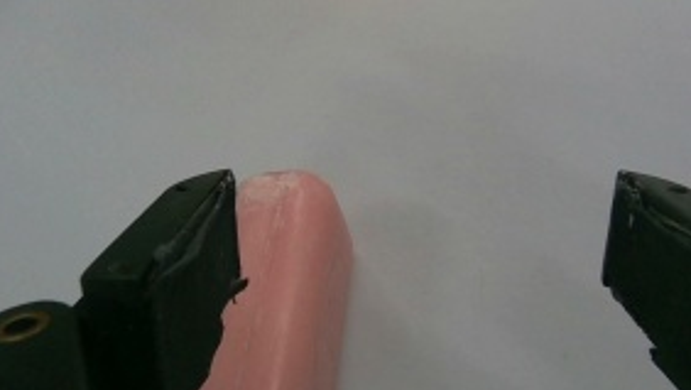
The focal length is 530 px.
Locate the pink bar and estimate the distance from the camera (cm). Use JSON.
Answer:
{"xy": [280, 310], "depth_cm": 13.6}

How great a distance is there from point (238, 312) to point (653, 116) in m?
0.173

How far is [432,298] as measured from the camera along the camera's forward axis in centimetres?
18.5

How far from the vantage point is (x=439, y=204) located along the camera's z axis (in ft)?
0.657

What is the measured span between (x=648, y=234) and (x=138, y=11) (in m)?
0.270

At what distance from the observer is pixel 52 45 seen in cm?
27.5

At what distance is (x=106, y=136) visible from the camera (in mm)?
242

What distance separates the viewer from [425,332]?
0.180 metres

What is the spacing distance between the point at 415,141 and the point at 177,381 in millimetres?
157

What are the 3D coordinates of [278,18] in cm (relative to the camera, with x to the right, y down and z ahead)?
(-3.3, -8.7, 26.0)

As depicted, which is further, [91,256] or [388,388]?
[91,256]

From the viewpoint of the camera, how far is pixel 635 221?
84mm

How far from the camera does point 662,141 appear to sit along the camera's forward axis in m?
0.197

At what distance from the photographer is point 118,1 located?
0.283 meters

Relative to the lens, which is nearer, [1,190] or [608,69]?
[608,69]

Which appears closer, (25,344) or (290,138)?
(25,344)

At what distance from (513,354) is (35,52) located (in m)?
0.265

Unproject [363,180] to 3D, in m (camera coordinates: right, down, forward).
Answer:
(0.008, -0.006, 0.210)
